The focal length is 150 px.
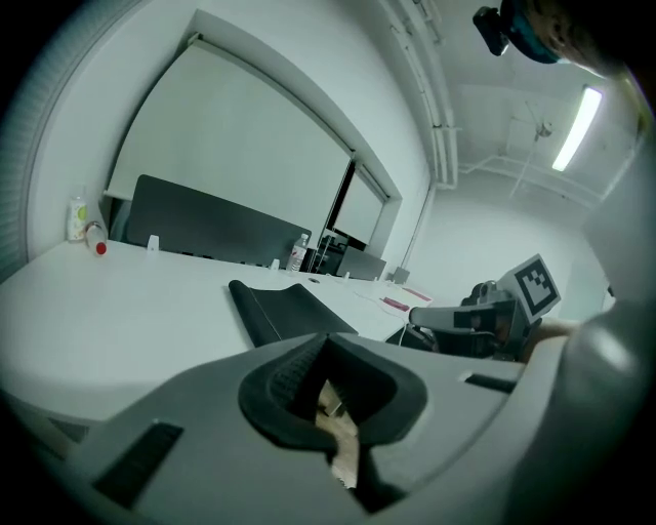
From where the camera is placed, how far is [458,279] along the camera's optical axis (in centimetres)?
229.9

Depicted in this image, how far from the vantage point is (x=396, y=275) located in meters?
2.253

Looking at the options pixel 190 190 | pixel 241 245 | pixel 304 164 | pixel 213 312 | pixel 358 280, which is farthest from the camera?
pixel 358 280

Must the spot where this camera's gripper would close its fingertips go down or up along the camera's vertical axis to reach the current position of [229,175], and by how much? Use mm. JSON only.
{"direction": "up", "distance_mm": 458}

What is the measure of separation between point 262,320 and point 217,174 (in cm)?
69.2

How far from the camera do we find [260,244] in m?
0.677

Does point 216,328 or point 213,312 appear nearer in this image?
point 216,328

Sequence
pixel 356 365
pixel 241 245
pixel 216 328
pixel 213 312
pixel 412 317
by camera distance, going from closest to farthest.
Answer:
pixel 356 365, pixel 412 317, pixel 216 328, pixel 213 312, pixel 241 245

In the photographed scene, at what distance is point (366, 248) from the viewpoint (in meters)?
1.907

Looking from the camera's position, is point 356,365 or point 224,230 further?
point 224,230

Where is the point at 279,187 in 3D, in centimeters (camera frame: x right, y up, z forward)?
(-27.0, 41.9, 81.5)

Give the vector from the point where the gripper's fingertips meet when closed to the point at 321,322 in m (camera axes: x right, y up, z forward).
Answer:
(-0.024, -0.130, 0.327)

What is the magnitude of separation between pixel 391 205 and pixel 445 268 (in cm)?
176.0

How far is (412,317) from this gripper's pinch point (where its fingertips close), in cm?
12.7

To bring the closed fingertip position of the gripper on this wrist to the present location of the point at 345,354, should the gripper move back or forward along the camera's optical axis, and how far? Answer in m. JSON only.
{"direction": "back", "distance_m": 0.029}

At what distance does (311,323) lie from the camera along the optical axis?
41.8 cm

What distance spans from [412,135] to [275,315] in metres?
2.279

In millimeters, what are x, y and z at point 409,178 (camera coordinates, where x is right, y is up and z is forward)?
(1055, 1043, 1707)

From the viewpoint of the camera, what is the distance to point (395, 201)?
1753mm

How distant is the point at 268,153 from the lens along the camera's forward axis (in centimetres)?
69.4

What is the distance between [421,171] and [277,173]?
7.504 ft

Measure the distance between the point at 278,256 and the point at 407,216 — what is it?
6.564 feet

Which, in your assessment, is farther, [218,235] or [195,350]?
[218,235]

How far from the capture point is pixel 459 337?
14.6cm

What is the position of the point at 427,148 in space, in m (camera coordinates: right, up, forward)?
(1.528, 1.700, 1.788)

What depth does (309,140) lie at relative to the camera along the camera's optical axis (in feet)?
2.677

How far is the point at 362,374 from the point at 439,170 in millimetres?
3365
